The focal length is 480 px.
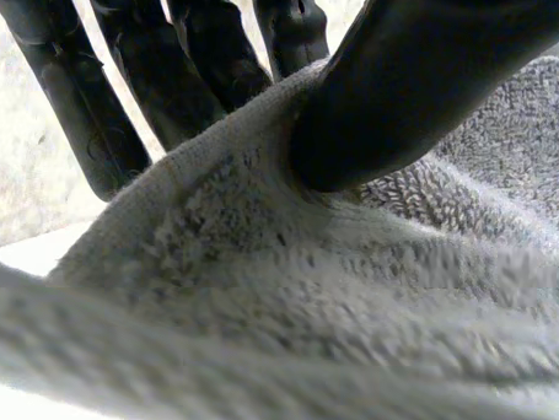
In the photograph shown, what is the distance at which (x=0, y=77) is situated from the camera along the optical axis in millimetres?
459

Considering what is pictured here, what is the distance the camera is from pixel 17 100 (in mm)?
471

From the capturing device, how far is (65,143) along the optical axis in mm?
504

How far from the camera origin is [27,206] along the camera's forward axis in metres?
0.497

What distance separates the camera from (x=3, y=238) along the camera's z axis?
490mm

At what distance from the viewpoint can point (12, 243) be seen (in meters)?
0.495
